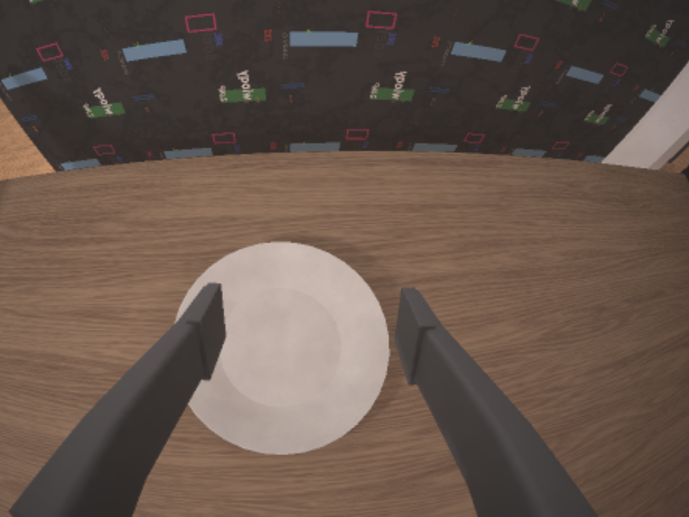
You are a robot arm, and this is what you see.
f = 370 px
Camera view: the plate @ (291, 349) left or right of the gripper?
left
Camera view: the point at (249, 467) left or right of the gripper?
left
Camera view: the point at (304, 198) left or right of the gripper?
left
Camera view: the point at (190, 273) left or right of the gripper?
left
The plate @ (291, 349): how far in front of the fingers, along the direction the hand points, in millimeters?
211
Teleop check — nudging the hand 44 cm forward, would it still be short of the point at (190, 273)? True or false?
false
